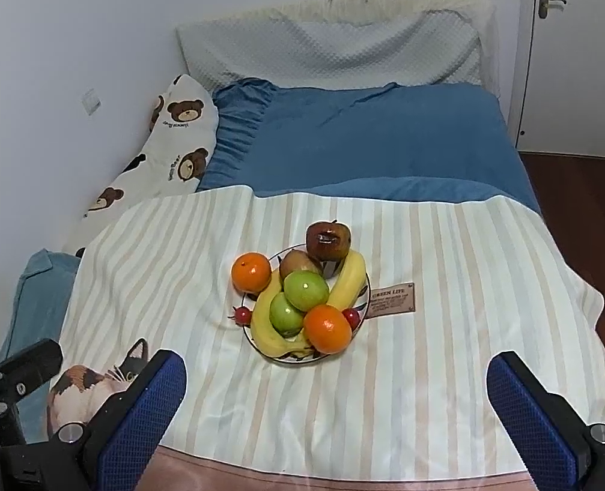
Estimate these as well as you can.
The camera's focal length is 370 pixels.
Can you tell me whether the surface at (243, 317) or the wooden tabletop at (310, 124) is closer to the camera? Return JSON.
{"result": null}

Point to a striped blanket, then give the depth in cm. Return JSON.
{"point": [458, 320], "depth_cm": 44.1}

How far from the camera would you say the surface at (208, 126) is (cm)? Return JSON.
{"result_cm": 149.1}

